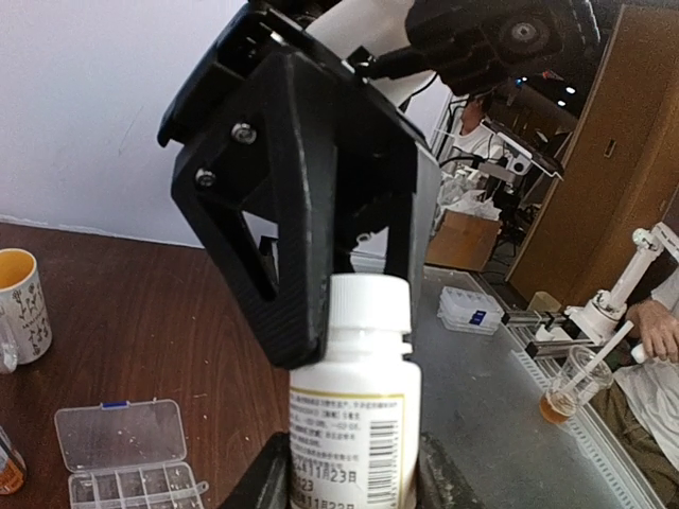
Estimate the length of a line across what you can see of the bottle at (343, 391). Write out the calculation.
Real span ≈ 3.1 cm
Edge pixels: (291, 391), (420, 391)
Span in the image = 420 − 291 = 129 px
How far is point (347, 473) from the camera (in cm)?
6.8
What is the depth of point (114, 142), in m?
0.562
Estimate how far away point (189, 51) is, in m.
0.522
